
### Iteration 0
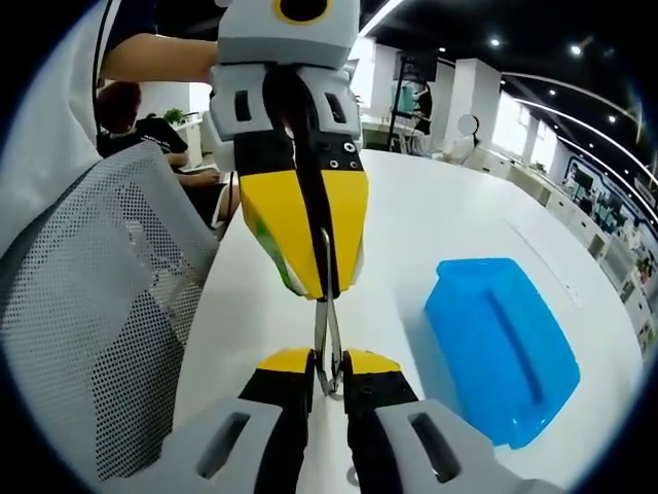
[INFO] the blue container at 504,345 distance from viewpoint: 15.5 centimetres
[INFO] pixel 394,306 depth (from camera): 19.8 centimetres
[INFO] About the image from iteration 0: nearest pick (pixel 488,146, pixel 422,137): pixel 422,137

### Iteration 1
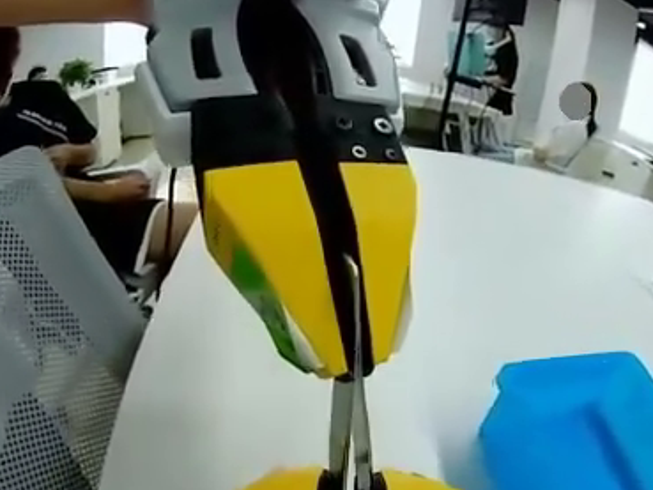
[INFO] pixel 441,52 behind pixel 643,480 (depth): 358.5 centimetres
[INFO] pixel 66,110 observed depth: 80.1 centimetres

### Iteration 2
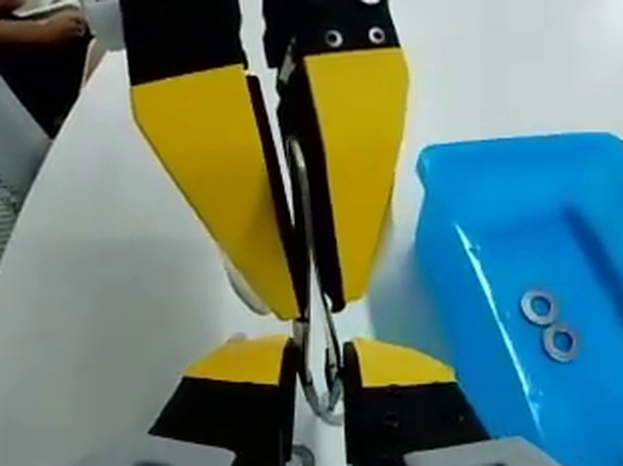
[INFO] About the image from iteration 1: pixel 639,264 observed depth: 43.2 centimetres
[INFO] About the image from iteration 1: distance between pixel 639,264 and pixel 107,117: 360.9 centimetres
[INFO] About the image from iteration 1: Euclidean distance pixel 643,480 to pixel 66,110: 125.2 centimetres
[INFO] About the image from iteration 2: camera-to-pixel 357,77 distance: 7.4 centimetres
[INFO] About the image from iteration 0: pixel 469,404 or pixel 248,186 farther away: pixel 469,404
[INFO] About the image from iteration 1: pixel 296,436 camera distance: 18.8 centimetres
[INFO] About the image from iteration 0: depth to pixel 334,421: 11.5 centimetres
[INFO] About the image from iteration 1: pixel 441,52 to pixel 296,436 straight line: 442.3 centimetres
